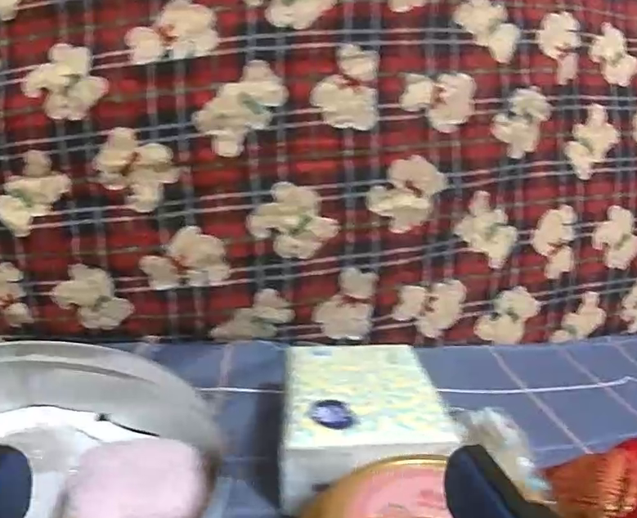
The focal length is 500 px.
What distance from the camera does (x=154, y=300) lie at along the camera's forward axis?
0.448m

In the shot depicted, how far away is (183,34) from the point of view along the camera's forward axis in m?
0.388

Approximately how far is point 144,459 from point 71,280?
271mm

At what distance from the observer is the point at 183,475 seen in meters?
0.210

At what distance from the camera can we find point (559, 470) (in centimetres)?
25.1

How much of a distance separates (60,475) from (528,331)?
49.3 centimetres

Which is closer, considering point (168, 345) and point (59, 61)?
point (59, 61)

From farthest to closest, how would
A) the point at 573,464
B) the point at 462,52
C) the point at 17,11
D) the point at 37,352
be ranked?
the point at 462,52 > the point at 17,11 > the point at 37,352 > the point at 573,464

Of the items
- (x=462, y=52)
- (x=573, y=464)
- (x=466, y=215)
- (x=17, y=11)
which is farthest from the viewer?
(x=466, y=215)

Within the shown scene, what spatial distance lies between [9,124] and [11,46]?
0.076 m

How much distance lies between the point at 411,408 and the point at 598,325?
1.334 feet

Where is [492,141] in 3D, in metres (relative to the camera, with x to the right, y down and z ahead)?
(0.175, -0.117, 0.468)

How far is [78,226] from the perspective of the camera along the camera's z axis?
0.412 metres

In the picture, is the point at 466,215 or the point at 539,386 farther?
the point at 466,215

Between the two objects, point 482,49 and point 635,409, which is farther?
point 482,49

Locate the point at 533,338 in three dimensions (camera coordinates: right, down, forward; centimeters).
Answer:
(25.1, 8.5, 53.5)

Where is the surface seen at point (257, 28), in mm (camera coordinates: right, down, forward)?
(-45, -200, 397)

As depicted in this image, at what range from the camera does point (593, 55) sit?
473 millimetres

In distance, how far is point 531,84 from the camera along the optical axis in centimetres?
46.1

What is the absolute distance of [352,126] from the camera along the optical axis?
0.437 m

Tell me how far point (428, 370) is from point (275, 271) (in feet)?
0.551

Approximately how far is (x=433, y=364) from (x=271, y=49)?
318 mm

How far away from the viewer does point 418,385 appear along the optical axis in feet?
0.965
